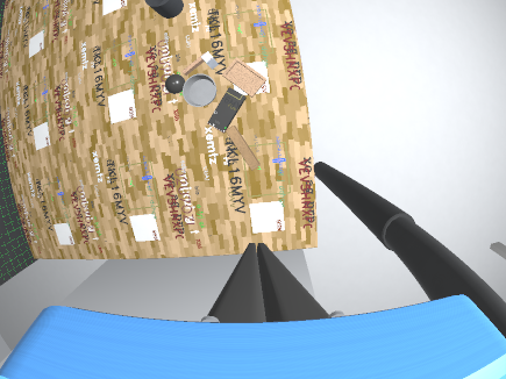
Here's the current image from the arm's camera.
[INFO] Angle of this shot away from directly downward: 13 deg
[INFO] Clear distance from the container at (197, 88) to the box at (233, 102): 1.3 centimetres
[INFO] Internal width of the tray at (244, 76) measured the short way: 3.4 centimetres
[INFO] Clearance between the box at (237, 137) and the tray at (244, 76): 6.4 centimetres
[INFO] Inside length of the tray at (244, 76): 6.1 centimetres
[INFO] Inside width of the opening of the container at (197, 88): 6.0 centimetres
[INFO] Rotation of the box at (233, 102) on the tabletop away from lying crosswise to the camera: 58 deg
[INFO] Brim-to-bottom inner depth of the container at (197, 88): 2.4 centimetres
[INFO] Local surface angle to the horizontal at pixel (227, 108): 1 deg
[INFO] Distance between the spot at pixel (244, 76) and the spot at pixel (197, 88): 9.6 centimetres
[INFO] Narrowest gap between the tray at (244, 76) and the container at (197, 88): 2.0 centimetres
